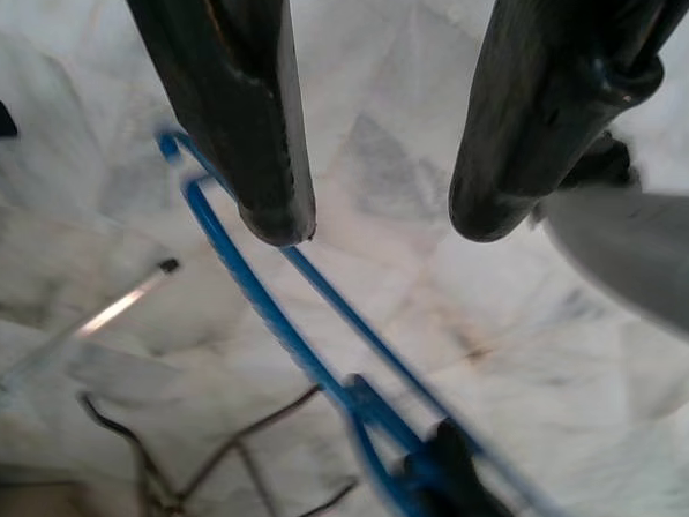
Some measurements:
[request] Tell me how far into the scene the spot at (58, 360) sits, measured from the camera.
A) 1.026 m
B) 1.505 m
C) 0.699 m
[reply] A
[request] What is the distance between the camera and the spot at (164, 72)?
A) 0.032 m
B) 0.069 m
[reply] B
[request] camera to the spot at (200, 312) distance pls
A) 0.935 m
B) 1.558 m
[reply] A
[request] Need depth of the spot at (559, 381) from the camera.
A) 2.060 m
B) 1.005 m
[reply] B
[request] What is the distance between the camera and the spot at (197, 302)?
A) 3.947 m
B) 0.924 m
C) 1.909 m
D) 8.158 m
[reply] B
